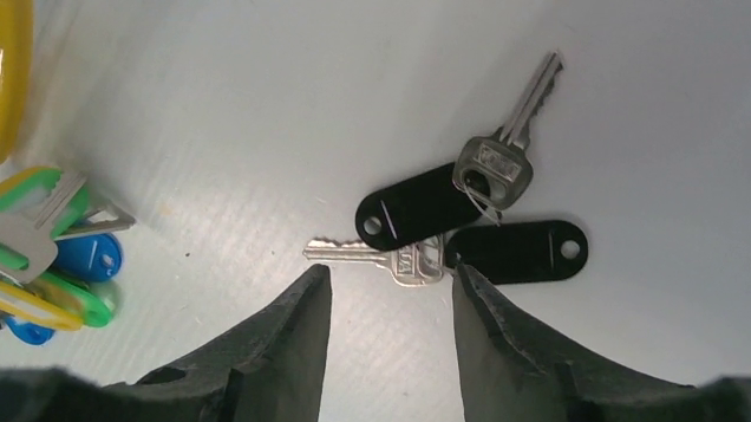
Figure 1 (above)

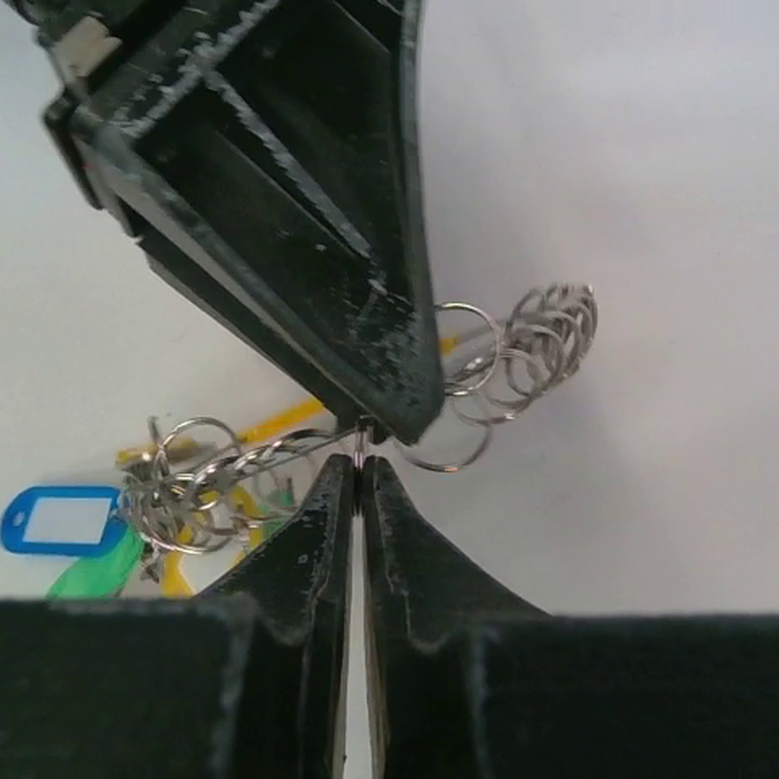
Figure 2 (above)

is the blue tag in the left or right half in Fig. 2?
Left

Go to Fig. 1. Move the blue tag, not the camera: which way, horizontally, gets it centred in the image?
Right

